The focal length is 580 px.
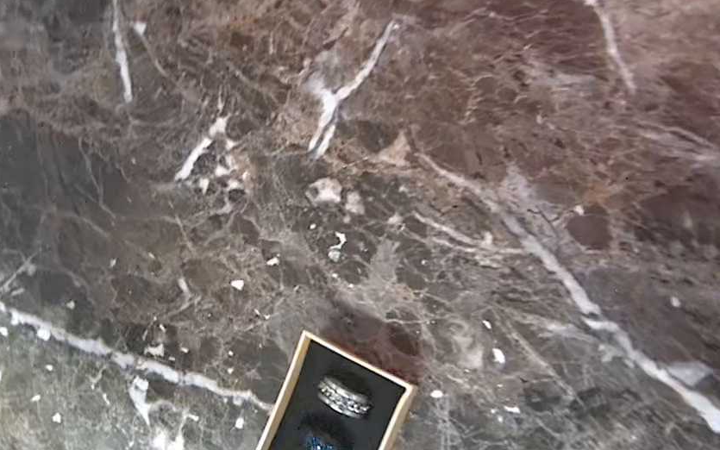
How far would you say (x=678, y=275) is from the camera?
9.75 inches

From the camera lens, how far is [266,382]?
264 millimetres

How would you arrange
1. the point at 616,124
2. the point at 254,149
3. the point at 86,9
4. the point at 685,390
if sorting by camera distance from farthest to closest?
the point at 86,9 > the point at 254,149 > the point at 616,124 > the point at 685,390

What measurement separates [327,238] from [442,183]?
2.22 inches

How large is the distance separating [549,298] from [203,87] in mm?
190

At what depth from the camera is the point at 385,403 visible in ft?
0.785

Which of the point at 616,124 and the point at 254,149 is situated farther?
the point at 254,149

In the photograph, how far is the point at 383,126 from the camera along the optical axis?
0.278 meters

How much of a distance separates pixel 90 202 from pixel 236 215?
0.284 feet

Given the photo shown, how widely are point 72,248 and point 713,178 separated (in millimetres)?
294

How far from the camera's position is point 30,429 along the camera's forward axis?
27.5 centimetres

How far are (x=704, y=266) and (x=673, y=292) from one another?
0.014 m

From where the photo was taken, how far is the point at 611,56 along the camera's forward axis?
0.881ft

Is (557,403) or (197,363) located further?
(197,363)

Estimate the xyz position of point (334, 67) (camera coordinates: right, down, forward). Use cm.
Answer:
(-1.5, -7.2, 28.8)

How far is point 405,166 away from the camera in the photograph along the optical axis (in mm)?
273

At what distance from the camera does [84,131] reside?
30.5 centimetres

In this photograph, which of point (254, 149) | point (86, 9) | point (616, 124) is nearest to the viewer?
point (616, 124)

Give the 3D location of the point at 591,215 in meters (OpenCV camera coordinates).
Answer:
(0.091, -0.003, 0.257)

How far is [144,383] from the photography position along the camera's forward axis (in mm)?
271

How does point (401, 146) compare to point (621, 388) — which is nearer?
point (621, 388)

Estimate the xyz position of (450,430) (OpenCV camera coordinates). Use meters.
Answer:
(0.034, 0.079, 0.249)

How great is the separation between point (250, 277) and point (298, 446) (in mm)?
76
